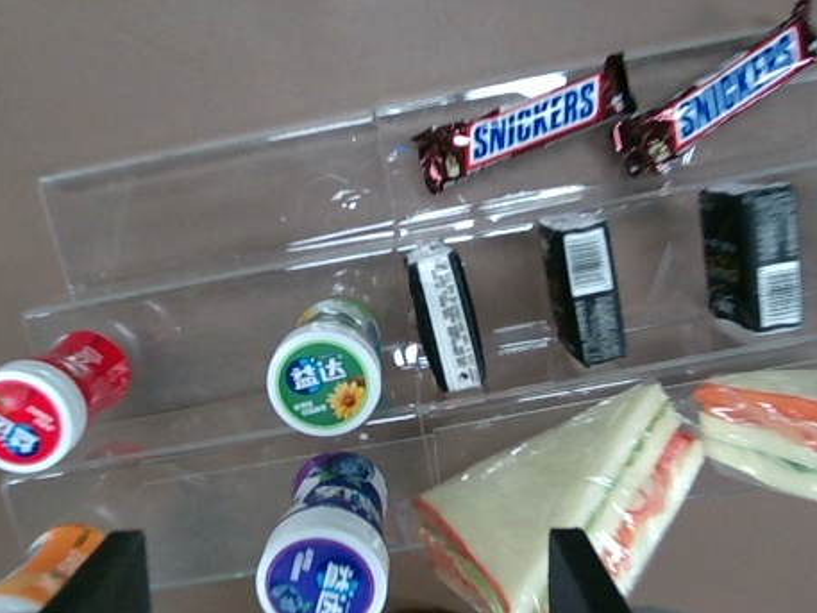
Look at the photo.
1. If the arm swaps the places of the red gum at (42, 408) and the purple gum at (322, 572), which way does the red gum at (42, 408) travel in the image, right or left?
right
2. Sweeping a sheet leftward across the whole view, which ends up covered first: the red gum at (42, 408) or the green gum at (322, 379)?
the green gum
